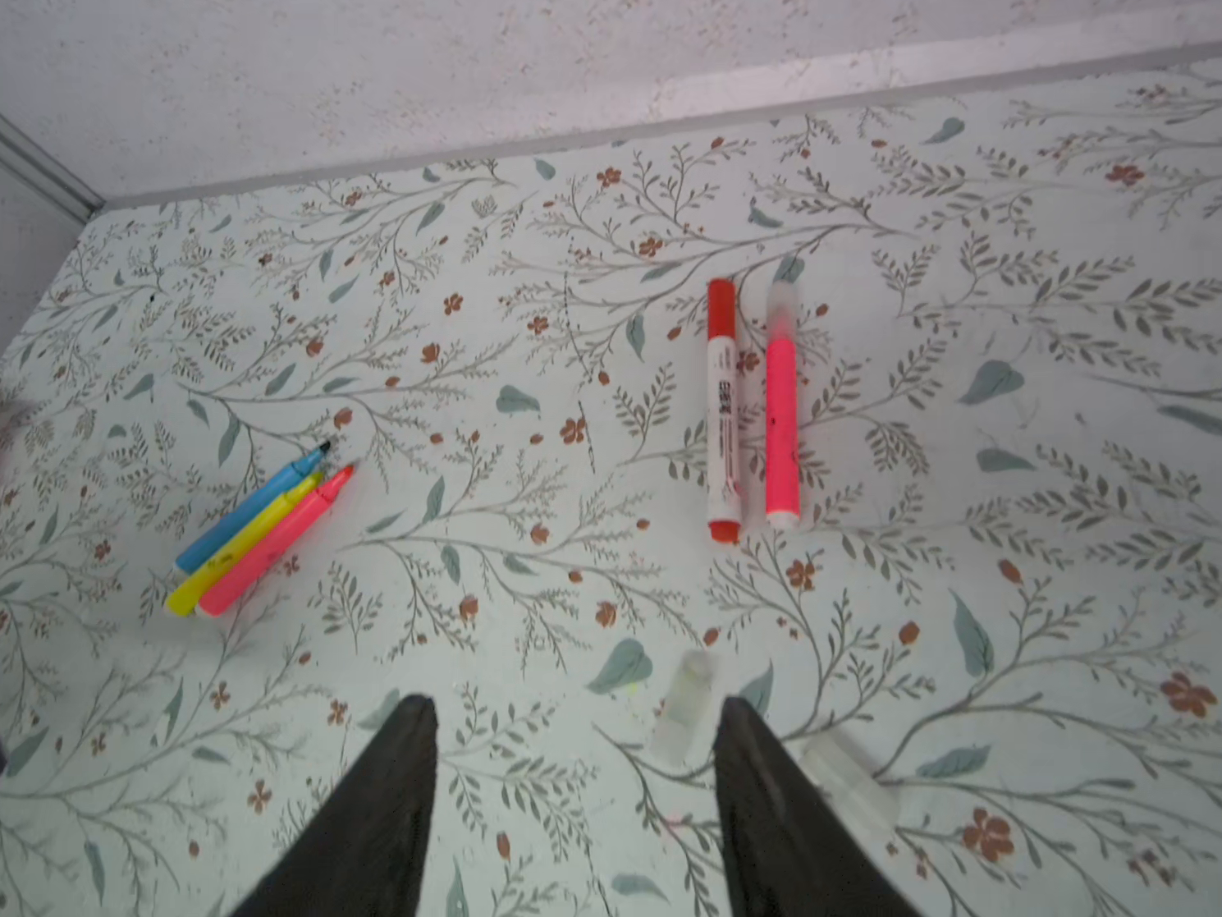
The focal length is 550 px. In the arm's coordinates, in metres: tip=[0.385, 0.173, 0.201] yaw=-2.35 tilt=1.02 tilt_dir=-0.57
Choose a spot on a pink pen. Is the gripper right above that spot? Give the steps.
Pink pen: pixel (783, 430)
Spot straight below the gripper: (698, 740)
Error right in the image ≈ 0.059 m
Error up in the image ≈ 0.129 m
Image right, in the arm's axes = (cos(yaw), sin(yaw)) = (cos(-2.35), sin(-2.35)) = (-0.703, -0.711)
Image up, in the arm's axes = (-sin(yaw), cos(yaw)) = (0.711, -0.703)
Move = error right × image right + error up × image up = 0.059 × (-0.703, -0.711) + 0.129 × (0.711, -0.703) = (0.050, -0.133) m
Goal = tip + move = (0.385, 0.173) + (0.050, -0.133) = (0.435, 0.040) m
Length of the move = √(0.050² + (-0.133)²) = 0.142 m
Lined up (within 0.02 m)? 0.142 ≥ 0.02, so no
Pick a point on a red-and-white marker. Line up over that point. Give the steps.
Red-and-white marker: pixel (723, 412)
Spot straight below the gripper: (698, 740)
Error right in the image ≈ 0.031 m
Error up in the image ≈ 0.143 m
Image right, in the arm's axes = (cos(yaw), sin(yaw)) = (cos(-2.35), sin(-2.35)) = (-0.703, -0.711)
Image up, in the arm's axes = (-sin(yaw), cos(yaw)) = (0.711, -0.703)
Move = error right × image right + error up × image up = 0.031 × (-0.703, -0.711) + 0.143 × (0.711, -0.703) = (0.080, -0.123) m
Goal = tip + move = (0.385, 0.173) + (0.080, -0.123) = (0.465, 0.050) m
Length of the move = √(0.080² + (-0.123)²) = 0.147 m
Already lined up (within 0.02 m)? 0.147 ≥ 0.02, so no
